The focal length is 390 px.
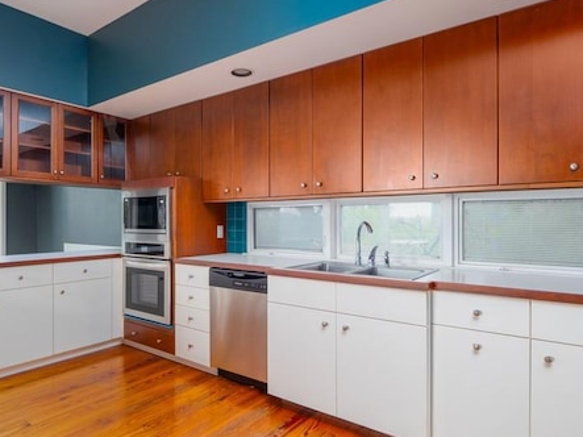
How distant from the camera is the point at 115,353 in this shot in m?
3.43

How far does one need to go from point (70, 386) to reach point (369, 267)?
228cm

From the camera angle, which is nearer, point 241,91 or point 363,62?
point 363,62

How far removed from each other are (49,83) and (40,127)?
1.22 ft

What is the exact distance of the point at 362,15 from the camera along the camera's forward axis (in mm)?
1903

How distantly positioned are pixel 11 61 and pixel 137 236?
1.69 metres

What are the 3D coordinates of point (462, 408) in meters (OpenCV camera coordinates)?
(0.81, 0.91, 1.94)

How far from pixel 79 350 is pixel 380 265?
2671 millimetres

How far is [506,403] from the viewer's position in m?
1.84

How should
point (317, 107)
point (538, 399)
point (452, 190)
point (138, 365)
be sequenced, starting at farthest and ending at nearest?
1. point (138, 365)
2. point (317, 107)
3. point (452, 190)
4. point (538, 399)

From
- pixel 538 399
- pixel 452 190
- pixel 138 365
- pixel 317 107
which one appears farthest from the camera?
pixel 138 365

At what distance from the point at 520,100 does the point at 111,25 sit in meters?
3.11

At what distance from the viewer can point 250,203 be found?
343 centimetres

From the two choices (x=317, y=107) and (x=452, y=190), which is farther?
(x=317, y=107)

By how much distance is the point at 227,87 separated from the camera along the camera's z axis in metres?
3.00

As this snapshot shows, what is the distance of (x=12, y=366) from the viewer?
2871 millimetres

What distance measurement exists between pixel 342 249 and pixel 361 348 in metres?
0.93

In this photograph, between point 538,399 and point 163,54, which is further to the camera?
point 163,54

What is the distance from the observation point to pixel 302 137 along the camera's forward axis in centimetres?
270

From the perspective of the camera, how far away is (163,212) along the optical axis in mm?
3192

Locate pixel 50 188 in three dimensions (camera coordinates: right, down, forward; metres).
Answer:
(-3.22, -0.40, 4.98)

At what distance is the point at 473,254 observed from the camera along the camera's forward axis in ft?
8.07

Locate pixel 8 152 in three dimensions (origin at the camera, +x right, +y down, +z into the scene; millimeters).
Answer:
(-2227, -525, 2897)
